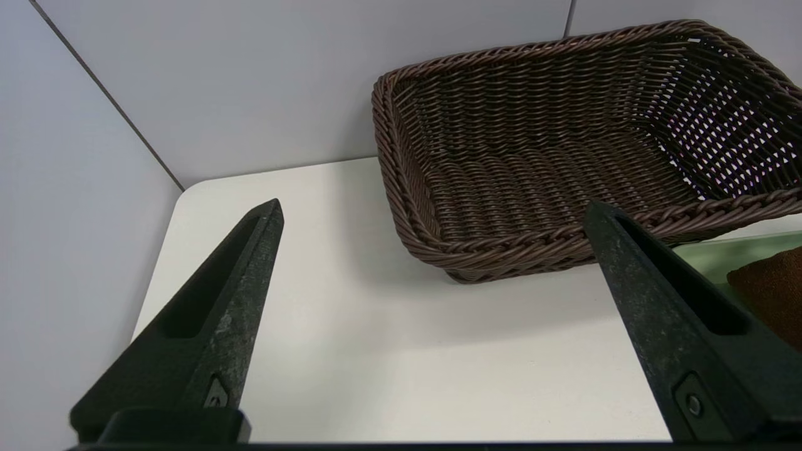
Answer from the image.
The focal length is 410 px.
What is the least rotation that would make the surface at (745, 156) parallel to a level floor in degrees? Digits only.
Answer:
78
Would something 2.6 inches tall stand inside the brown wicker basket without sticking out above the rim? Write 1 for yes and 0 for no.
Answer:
1
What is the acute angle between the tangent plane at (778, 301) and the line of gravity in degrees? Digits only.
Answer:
10
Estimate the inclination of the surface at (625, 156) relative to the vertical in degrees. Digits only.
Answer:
90
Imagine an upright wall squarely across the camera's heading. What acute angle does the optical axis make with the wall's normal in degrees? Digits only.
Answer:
53
